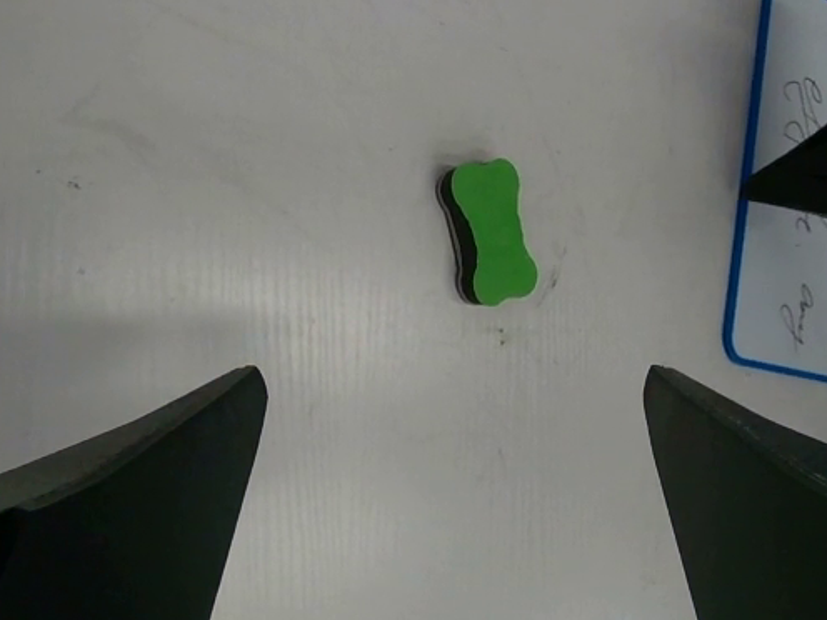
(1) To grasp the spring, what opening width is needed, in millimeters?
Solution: spring not found
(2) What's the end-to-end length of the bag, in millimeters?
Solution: no bag in this image
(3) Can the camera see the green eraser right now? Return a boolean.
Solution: true
